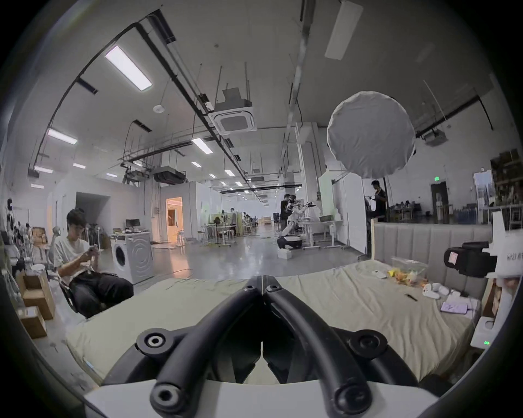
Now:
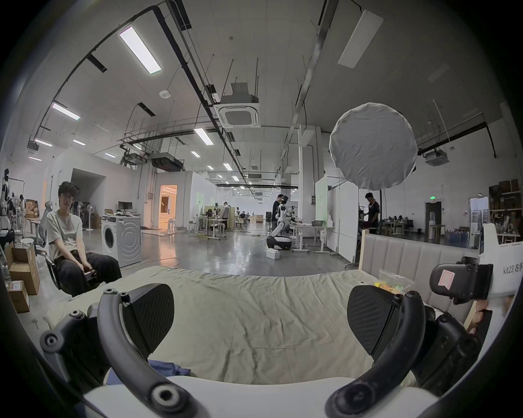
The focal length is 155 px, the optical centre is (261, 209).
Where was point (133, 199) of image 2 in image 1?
[140, 215]
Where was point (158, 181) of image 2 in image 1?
[162, 195]
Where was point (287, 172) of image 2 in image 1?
[289, 171]
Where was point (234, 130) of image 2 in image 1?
[232, 136]
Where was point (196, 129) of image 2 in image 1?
[194, 139]
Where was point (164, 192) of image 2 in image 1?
[170, 205]
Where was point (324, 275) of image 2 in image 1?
[337, 269]
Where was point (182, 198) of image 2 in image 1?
[188, 209]
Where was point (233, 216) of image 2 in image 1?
[241, 221]
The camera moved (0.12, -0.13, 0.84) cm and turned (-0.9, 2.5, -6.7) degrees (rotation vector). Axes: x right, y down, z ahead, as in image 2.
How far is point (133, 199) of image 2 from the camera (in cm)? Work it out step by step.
Same point in image 1: (140, 215)
Lens distortion: too large to triangulate
Estimated depth ~ 569.3 cm
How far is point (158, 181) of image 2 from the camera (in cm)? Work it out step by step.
Same point in image 1: (162, 195)
Lens distortion: too large to triangulate
Estimated depth ~ 661.5 cm
